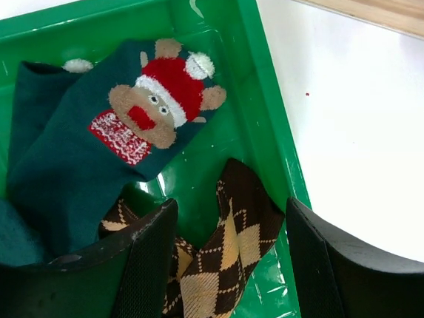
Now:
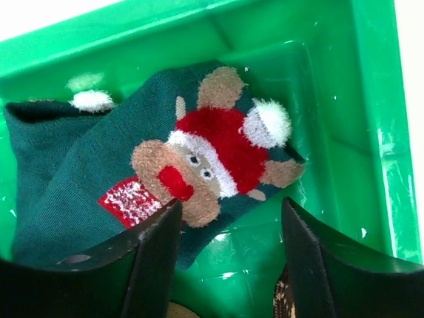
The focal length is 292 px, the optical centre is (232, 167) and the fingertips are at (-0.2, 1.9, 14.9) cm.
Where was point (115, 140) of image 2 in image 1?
[97, 83]
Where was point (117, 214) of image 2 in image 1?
[100, 138]
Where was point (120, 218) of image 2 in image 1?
[102, 141]
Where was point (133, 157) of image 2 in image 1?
[110, 95]
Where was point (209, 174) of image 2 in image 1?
[165, 110]
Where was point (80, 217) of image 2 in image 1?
[72, 143]
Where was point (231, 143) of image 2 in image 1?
[178, 83]
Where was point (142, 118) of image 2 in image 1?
[116, 68]
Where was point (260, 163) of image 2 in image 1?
[199, 93]
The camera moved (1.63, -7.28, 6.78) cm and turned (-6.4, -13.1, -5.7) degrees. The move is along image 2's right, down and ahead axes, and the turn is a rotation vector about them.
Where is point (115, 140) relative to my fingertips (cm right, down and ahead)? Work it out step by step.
Match in image 1: (97, 83)
Lens distortion: small
Without the rotation = (97, 83) rotated by (6.4, 13.1, 5.7) degrees = (178, 44)
Shift in y = 44 − 140 = -96 px
Pixels from centre = 44 − 167 = -123 px
Depth = (focal length × move down − pixels from centre × move ahead) ÷ shift = (292 × (-7.28) − (-123) × 6.78) ÷ (-96) = (-2125.76 − (-833.94)) ÷ (-96) = -1291.82 ÷ (-96) = 13.5 cm
Right of the camera = (x − centre x) × depth ÷ focal length = (115 − 232) × 13.5 ÷ 292 = -5.4 cm
Down from the camera = (y − centre y) × depth ÷ focal length = (140 − 167) × 13.5 ÷ 292 = -1.2 cm
Offset = (right, down, depth) − fingertips = (-5.4, -1.2, 13.5) − (-0.2, 1.9, 14.9) = (-5.2, -3.1, -1.4) cm
Between the fingers? no
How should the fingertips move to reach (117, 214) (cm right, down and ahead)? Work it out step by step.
Match in image 1: (100, 138)
Lens distortion: small
Without the rotation = (100, 138) rotated by (6.4, 13.1, 5.7) degrees = (177, 99)
Shift in y = 99 − 214 = -115 px
Pixels from centre = 99 − 167 = -68 px
Depth = (focal length × move down − pixels from centre × move ahead) ÷ shift = (292 × (-7.28) − (-68) × 6.78) ÷ (-115) = (-2125.76 − (-461.04)) ÷ (-115) = -1664.72 ÷ (-115) = 14.5 cm
Right of the camera = (x − centre x) × depth ÷ focal length = (117 − 232) × 14.5 ÷ 292 = -5.7 cm
Down from the camera = (y − centre y) × depth ÷ focal length = (214 − 167) × 14.5 ÷ 292 = 2.3 cm
Offset = (right, down, depth) − fingertips = (-5.7, 2.3, 14.5) − (-0.2, 1.9, 14.9) = (-5.5, 0.4, -0.4) cm
Between the fingers? no
